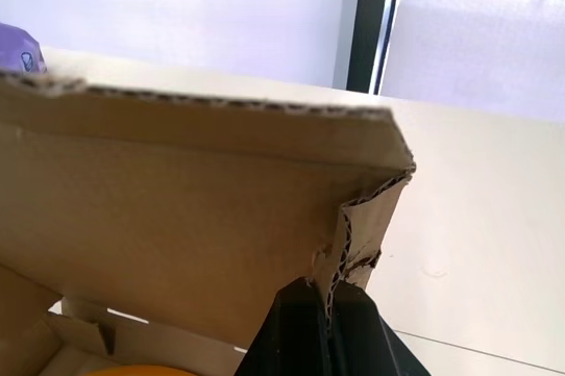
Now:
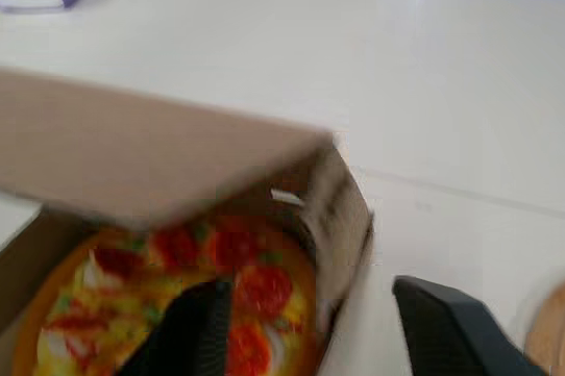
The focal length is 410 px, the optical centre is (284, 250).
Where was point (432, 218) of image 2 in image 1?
hidden
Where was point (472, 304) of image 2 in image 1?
on the gripper
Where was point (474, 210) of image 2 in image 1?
[441, 360]
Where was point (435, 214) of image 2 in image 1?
hidden
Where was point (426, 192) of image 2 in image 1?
hidden
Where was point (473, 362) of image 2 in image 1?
on the gripper
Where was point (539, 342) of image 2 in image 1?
out of view
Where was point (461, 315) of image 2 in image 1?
on the gripper
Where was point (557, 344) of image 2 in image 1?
out of view
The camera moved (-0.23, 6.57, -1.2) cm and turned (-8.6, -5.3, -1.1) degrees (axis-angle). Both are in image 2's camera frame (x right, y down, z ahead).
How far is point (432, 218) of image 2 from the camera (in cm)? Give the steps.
Match in image 1: hidden, so can't triangulate
Depth by eye ~ 29.0 cm
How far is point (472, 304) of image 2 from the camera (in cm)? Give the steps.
Match in image 1: it moves with the camera, so can't triangulate
Depth by eye ~ 7.5 cm
